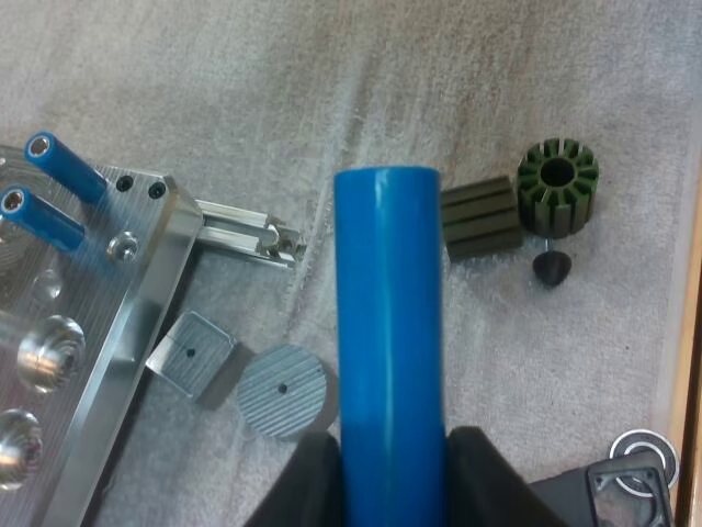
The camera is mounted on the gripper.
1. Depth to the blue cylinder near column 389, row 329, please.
9.0 centimeters.
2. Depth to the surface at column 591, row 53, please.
40.5 centimeters.
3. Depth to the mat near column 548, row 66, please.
40.9 centimeters.
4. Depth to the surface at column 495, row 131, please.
40.3 centimeters.
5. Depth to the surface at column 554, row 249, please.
36.9 centimeters.
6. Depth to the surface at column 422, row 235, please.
9.1 centimeters.
